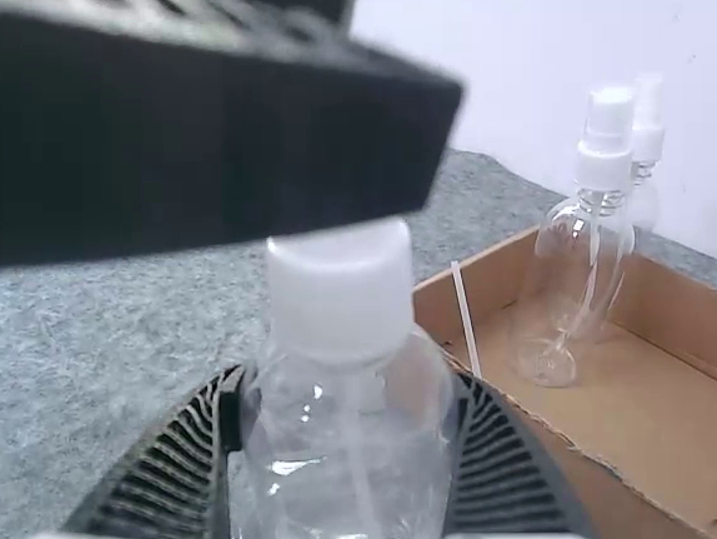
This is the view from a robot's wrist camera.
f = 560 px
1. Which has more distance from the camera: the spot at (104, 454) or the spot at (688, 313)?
spot at (688, 313)
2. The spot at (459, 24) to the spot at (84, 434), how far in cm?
45.4
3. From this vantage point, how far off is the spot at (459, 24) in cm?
51.8
